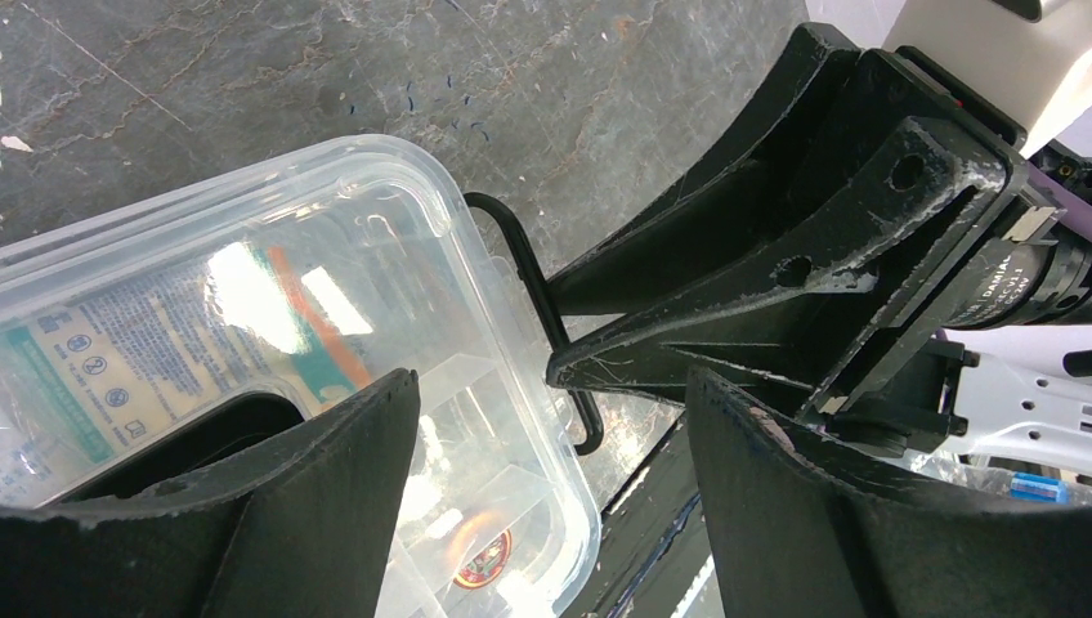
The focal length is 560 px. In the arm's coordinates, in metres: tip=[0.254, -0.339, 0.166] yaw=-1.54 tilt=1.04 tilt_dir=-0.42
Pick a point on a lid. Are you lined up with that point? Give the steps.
Lid: pixel (298, 277)
Where the gripper would land if it went straight down: (359, 351)
Offset right in the picture ≈ -0.030 m
Offset up in the picture ≈ 0.035 m
Picture right, in the arm's axes = (cos(yaw), sin(yaw)) = (cos(-1.54), sin(-1.54)) = (0.031, -1.000)
Picture up, in the arm's axes = (-sin(yaw), cos(yaw)) = (1.000, 0.031)
Move = offset right * picture right + offset up * picture up = -0.030 * (0.031, -1.000) + 0.035 * (1.000, 0.031) = (0.034, 0.031) m
Target = tip + move = (0.254, -0.339) + (0.034, 0.031) = (0.288, -0.308) m
Distance to move = sqrt(0.034^2 + 0.031^2) = 0.046 m
Lined up (within 0.02 m)? 0.046 >= 0.02, so no
